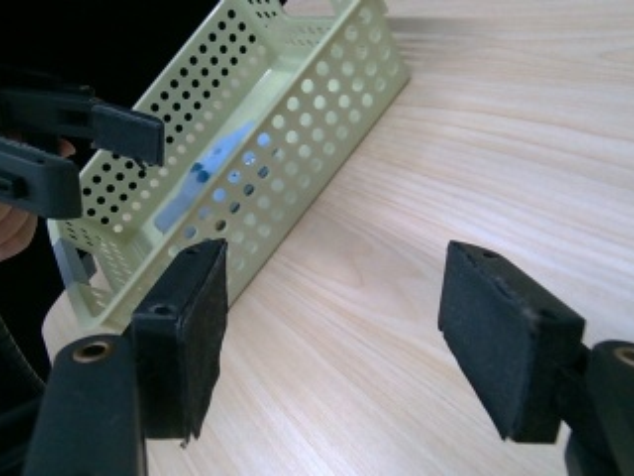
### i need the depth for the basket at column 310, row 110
around 284 mm

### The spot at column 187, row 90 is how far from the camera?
around 420 mm

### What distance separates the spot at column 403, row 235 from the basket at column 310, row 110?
around 102 mm

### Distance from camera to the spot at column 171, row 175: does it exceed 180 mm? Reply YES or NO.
YES

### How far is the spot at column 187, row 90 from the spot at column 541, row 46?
around 306 mm

